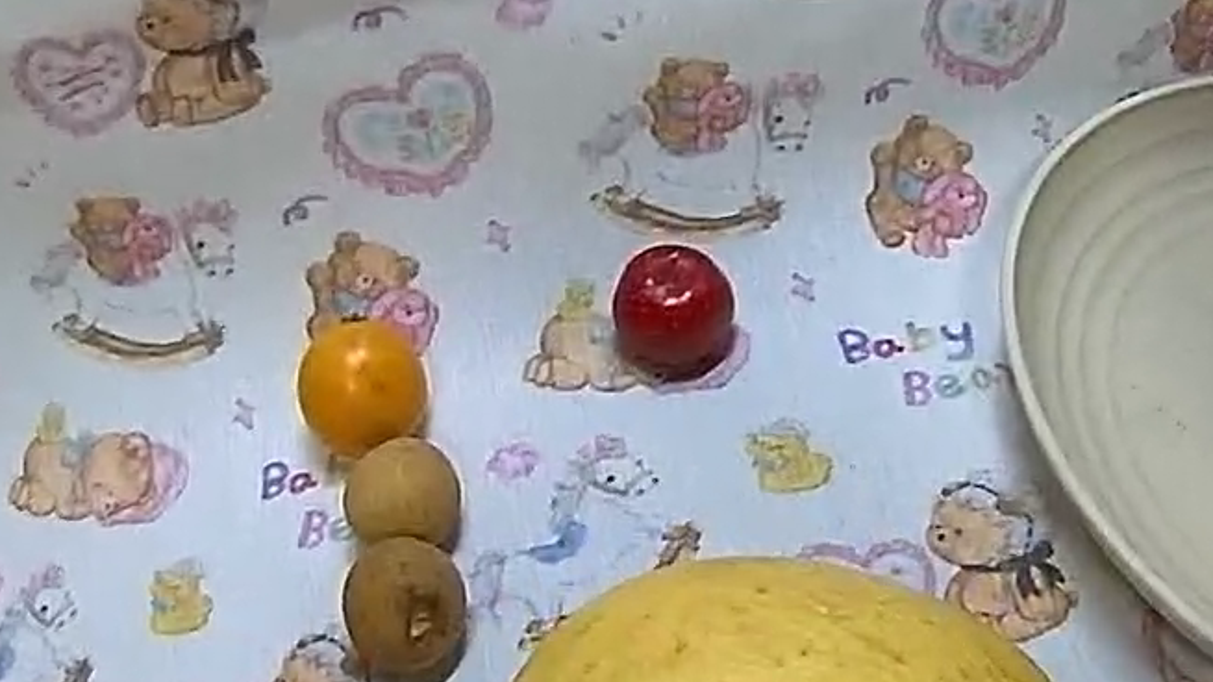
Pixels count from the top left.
Edge to edge, the red cherry tomato at (675, 297) spans 1.0 inches.
The z-distance from the camera to the red cherry tomato at (675, 297) is 9.4 inches.
